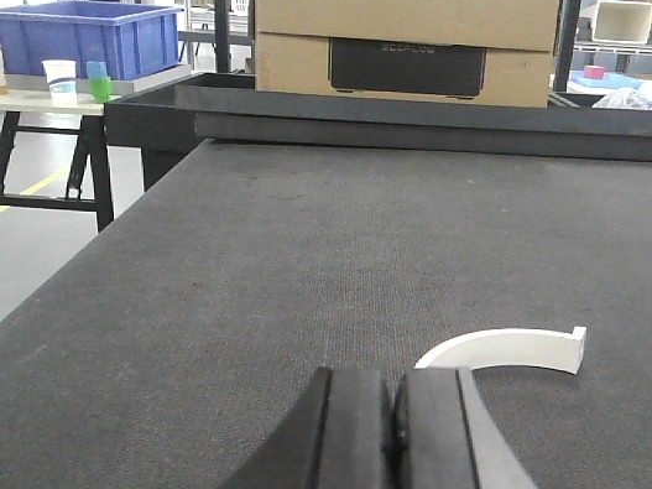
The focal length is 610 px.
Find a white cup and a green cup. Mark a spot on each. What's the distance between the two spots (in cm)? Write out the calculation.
White cup: pixel (58, 74), depth ≈ 131.2 cm
Green cup: pixel (100, 87), depth ≈ 130.4 cm
Offset in the image plane ≈ 9.7 cm
Depth offset = 131.2 − 130.4 = 0.8 cm
Total distance = √(offset in the image plane² + depth offset²) = √(9.7² + 0.8²) = 9.7 cm
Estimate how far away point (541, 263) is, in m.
0.569
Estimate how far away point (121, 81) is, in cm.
139.8
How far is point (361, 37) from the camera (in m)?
0.920
